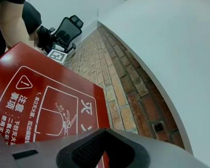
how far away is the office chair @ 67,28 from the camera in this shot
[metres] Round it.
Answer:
Roughly 1.44 metres.
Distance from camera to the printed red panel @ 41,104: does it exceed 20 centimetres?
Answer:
No.
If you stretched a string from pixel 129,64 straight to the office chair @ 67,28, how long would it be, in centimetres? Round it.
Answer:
Best guess: 179 centimetres.
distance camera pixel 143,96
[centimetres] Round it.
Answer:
The camera is 34 centimetres from pixel 143,96.
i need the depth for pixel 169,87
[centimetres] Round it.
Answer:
I'd estimate 17 centimetres.
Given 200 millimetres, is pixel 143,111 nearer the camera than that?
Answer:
No.
